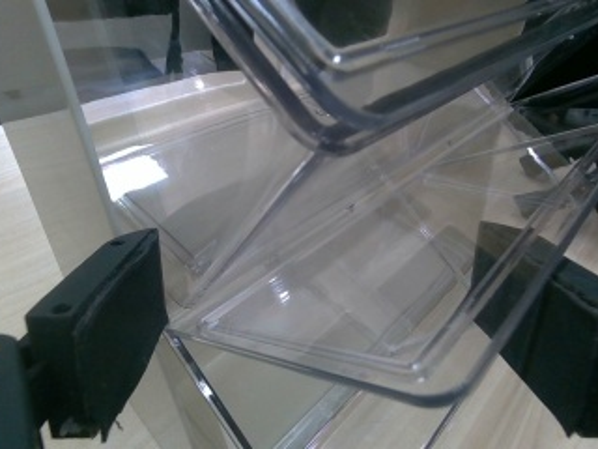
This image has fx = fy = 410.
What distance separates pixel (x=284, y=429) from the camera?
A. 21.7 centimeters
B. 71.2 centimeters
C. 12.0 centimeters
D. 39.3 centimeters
A
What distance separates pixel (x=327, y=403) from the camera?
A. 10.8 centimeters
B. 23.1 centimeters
B
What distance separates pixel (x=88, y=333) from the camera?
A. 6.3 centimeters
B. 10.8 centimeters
A
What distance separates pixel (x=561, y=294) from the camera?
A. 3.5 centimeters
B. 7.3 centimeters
B
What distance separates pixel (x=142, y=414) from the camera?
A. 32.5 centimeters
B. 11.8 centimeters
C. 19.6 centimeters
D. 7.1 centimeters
C
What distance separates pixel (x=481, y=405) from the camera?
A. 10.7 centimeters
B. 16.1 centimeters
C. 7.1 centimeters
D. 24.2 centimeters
D
